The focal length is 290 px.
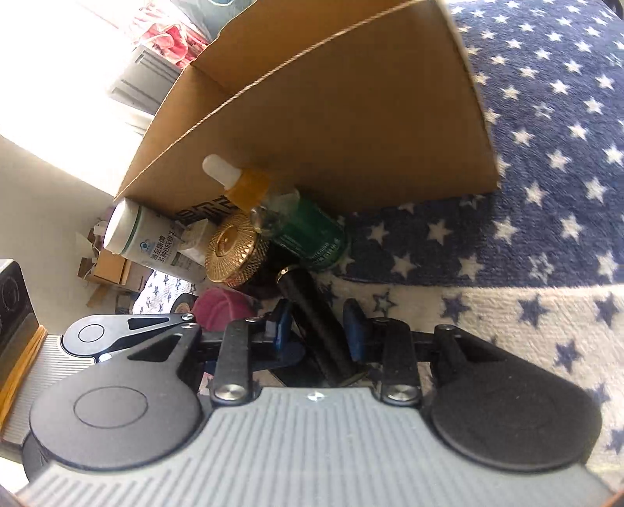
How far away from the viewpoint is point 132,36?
1523 mm

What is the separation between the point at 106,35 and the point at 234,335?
277.5 centimetres

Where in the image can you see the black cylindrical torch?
(316, 312)

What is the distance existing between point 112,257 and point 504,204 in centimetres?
134.4

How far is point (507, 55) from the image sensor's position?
18.9 centimetres

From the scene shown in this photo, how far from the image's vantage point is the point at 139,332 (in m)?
0.151

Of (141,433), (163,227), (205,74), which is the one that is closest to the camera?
(141,433)

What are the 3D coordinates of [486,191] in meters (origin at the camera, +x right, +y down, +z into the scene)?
(0.110, -0.031, 0.165)

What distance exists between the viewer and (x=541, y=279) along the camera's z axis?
13.0 centimetres

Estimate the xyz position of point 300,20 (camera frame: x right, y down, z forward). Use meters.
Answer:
(-0.019, -0.262, 0.281)

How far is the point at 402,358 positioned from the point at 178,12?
2.450 metres

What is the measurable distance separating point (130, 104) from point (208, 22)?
1.002 m

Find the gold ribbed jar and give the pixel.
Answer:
(234, 250)

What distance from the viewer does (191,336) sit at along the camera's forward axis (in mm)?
84

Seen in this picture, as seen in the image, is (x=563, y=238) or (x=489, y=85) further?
(x=489, y=85)

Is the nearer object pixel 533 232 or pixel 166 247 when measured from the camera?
pixel 533 232

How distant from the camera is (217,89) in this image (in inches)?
15.23

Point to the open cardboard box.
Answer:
[312,129]

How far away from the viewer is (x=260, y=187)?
17.2 cm

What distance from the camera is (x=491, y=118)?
0.185 m
